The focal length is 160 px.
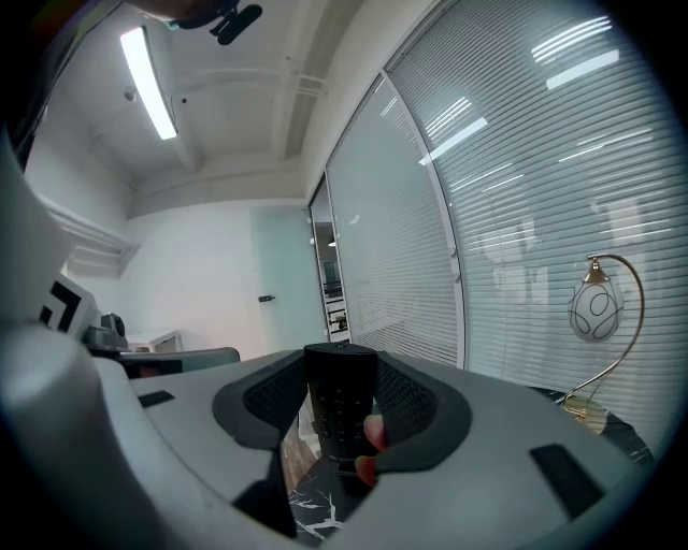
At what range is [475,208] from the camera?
453 millimetres

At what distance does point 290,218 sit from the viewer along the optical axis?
2309 millimetres

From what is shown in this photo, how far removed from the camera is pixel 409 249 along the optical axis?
771 mm

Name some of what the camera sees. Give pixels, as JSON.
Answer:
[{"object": "black remote control", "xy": [341, 414]}]

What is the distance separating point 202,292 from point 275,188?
1861mm

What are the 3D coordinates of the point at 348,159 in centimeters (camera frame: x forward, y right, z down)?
(113.3, 2.7, -89.8)

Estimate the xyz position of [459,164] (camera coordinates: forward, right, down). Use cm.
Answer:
(46.3, 42.4, -40.2)

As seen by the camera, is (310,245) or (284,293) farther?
(310,245)

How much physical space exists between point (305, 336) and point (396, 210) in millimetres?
2093

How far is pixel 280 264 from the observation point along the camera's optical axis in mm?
2185

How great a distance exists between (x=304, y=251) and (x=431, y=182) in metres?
2.008

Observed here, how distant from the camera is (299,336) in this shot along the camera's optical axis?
7.223ft

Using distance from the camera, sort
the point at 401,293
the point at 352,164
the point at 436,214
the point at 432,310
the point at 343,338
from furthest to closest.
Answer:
the point at 343,338, the point at 352,164, the point at 401,293, the point at 432,310, the point at 436,214

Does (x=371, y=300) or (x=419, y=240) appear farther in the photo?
(x=371, y=300)

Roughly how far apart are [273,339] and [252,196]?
6.982 ft

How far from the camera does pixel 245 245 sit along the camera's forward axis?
2.023m

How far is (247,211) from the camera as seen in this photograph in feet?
6.775

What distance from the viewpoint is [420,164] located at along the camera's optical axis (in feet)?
2.005
